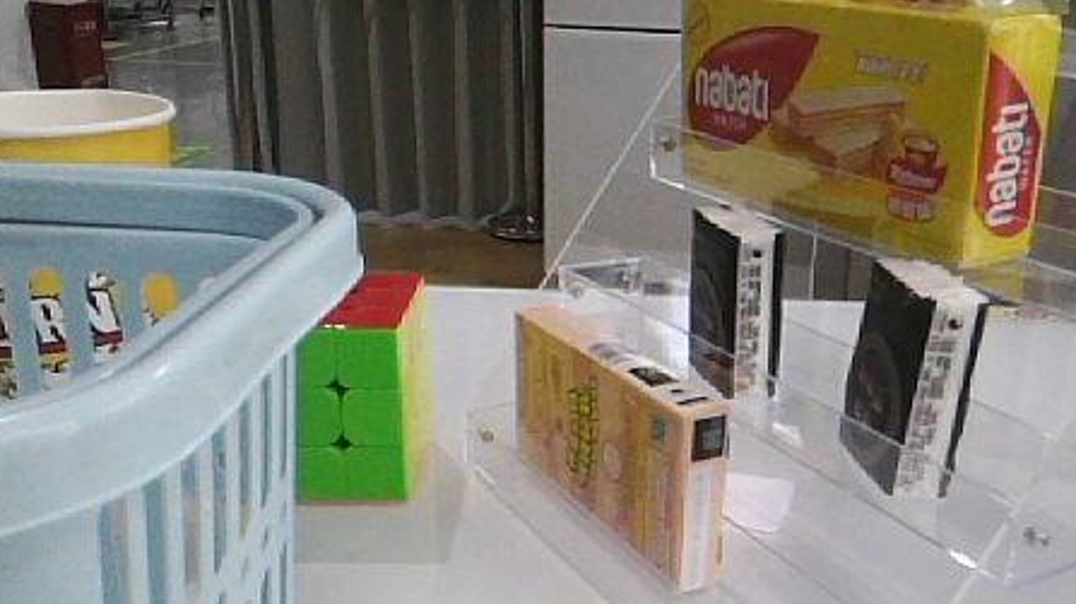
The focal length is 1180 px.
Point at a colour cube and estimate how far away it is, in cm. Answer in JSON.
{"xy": [359, 388], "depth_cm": 55.3}
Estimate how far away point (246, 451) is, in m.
0.321
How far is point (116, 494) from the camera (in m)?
0.216
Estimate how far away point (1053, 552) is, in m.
0.380
